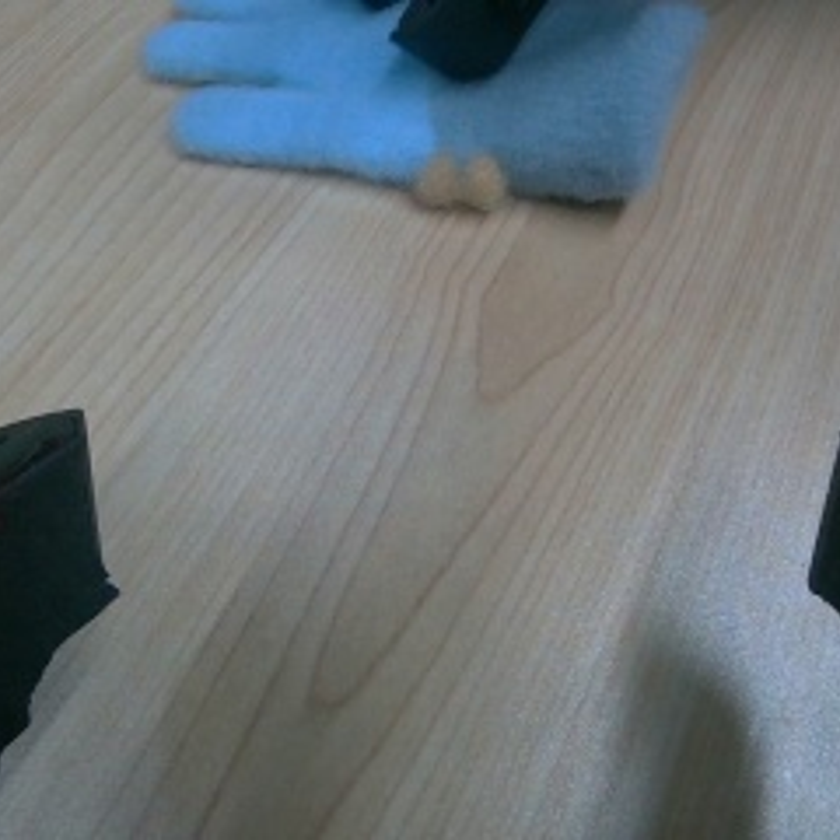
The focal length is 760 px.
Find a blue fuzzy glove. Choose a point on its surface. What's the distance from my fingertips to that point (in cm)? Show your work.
Where the fingertips would meet: at (449, 471), depth ≈ 11.4 cm
Blue fuzzy glove: at (316, 99), depth ≈ 16.8 cm
Ahead = object depth − fingertip depth = 16.8 − 11.4 = 5.4 cm
Right of the fingertips ≈ -2.5 cm
Down from the fingertips ≈ -7.9 cm
Distance = √(ahead² + right² + down²) = √(5.4² + (-2.5)² + (-7.9)²) = 9.9 cm
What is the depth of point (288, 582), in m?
0.118
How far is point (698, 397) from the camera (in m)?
0.134
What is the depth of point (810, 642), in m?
0.110
